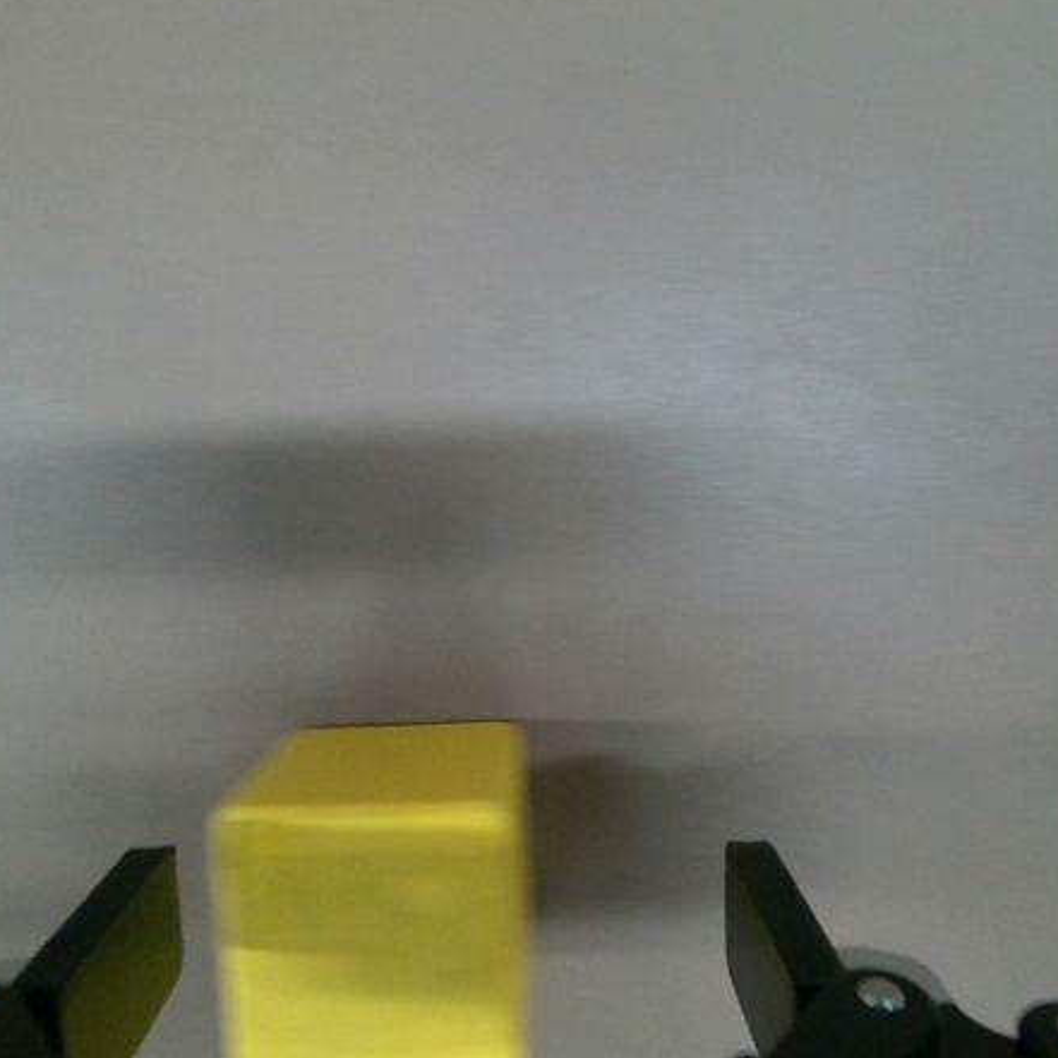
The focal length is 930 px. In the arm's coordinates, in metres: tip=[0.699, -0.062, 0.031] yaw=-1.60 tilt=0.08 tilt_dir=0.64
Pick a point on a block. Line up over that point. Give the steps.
Block: at (377, 903)
Where the gripper would land: (453, 862)
Gap right in the image ≈ -0.011 m
Gap up in the image ≈ -0.002 m
Image right, in the arm's axes = (cos(yaw), sin(yaw)) = (cos(-1.60), sin(-1.60)) = (-0.029, -1.000)
Image up, in the arm's axes = (-sin(yaw), cos(yaw)) = (1.000, -0.029)
Move = gap right × image right + gap up × image up = -0.011 × (-0.029, -1.000) + (-0.002) × (1.000, -0.029) = (-0.002, 0.011) m
Target = tip + move = (0.699, -0.062) + (-0.002, 0.011) = (0.697, -0.051) m
Length of the move = √((-0.002)² + 0.011²) = 0.011 m
Lined up before moving (within 0.02 m)? 0.011 < 0.02, so yes
